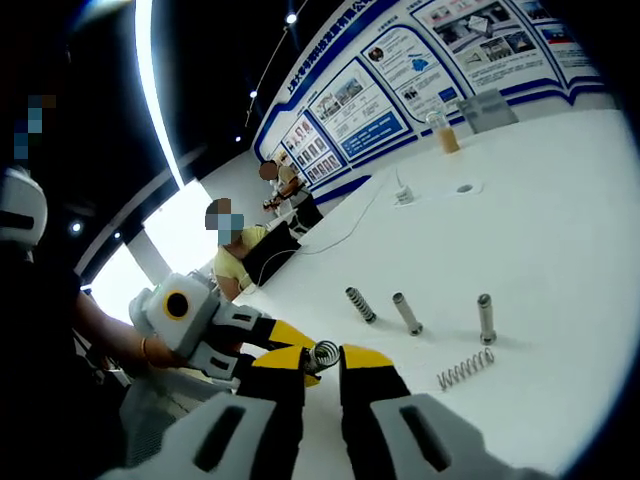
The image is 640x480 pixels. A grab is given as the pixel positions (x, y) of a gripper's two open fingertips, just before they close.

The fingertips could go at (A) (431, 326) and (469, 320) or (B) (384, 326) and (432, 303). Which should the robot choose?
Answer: B

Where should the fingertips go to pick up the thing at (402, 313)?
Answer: [[394, 324], [421, 307]]

